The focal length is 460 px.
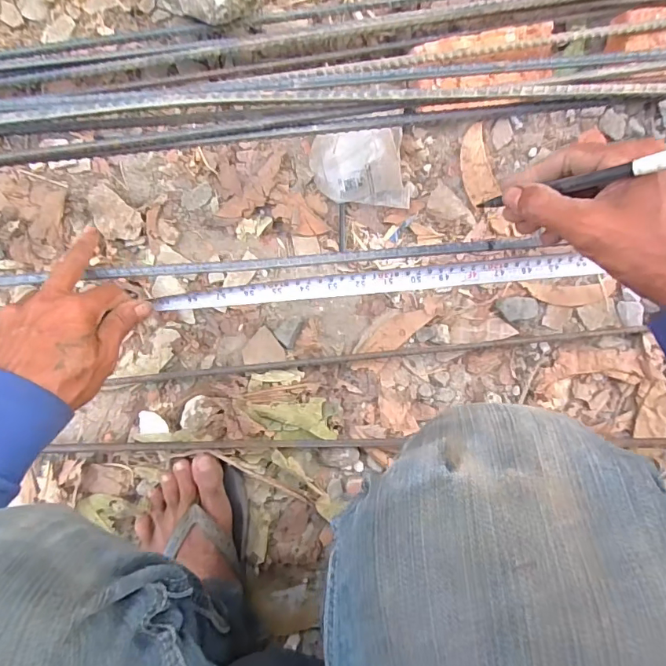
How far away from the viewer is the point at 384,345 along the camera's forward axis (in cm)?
57.7

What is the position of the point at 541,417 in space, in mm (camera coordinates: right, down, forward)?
(85, 34, 196)

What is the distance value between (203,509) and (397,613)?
1.364ft

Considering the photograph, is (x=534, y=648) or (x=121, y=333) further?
(x=121, y=333)

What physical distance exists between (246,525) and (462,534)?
45.7 cm

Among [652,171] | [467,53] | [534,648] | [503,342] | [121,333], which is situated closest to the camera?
[534,648]

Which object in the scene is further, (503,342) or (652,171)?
(503,342)

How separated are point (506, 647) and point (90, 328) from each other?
1.075 ft

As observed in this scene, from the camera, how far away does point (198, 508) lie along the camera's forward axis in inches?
20.74

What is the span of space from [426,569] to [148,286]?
0.473m

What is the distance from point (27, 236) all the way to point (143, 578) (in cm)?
45.8

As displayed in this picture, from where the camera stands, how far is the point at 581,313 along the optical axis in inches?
23.39

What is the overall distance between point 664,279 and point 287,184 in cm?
38.4

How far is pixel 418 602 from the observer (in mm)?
155

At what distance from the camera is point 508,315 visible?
0.579 meters

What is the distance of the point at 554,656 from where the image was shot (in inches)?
5.49

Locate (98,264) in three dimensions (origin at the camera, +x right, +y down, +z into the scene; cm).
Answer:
(-26.2, -7.7, 49.5)

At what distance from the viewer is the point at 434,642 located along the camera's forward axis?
5.99 inches

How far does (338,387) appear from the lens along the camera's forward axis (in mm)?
571

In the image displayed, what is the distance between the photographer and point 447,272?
423 millimetres

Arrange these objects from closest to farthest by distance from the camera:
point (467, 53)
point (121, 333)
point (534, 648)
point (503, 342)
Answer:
point (534, 648)
point (121, 333)
point (467, 53)
point (503, 342)

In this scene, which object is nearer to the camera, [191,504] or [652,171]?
[652,171]

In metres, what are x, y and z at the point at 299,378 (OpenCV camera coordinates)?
(-0.041, 0.054, 0.551)
